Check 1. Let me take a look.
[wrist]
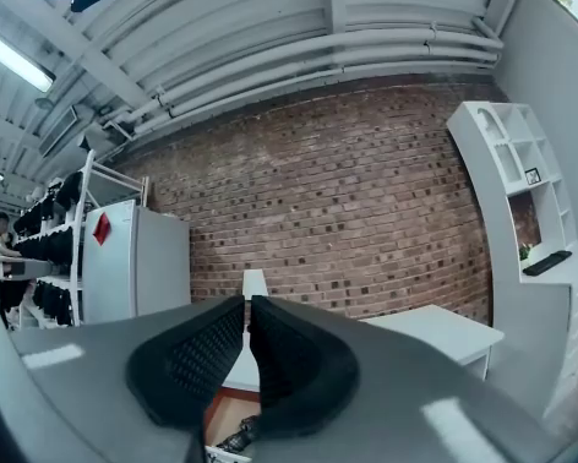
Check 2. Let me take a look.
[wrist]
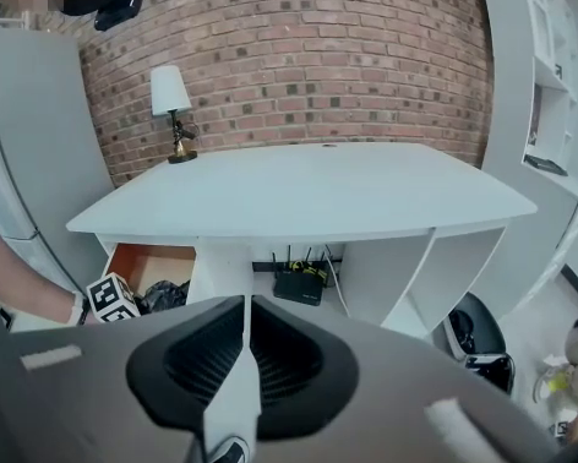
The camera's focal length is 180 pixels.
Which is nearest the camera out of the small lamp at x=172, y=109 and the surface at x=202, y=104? small lamp at x=172, y=109
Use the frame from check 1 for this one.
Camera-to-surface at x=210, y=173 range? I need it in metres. 1.37
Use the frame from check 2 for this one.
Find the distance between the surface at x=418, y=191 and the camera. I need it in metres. 0.36
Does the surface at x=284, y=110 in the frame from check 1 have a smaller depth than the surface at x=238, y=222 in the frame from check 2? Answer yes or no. No
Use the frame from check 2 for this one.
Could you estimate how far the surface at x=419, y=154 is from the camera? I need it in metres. 0.60
